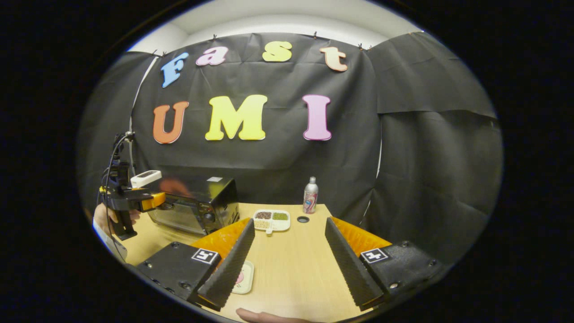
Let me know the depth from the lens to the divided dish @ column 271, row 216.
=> The camera is 58.5 centimeters from the divided dish @ column 271, row 216.
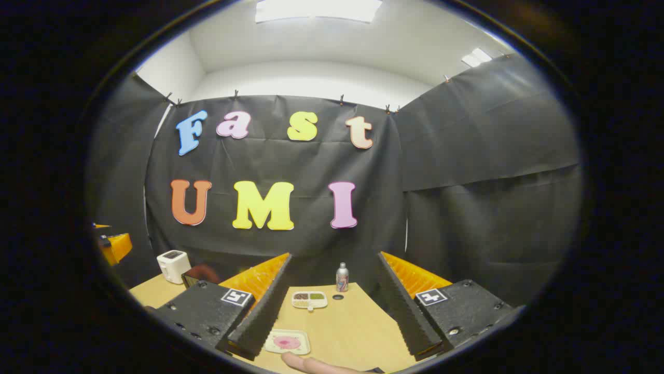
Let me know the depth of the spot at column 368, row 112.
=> The camera is 123.1 centimeters from the spot at column 368, row 112.
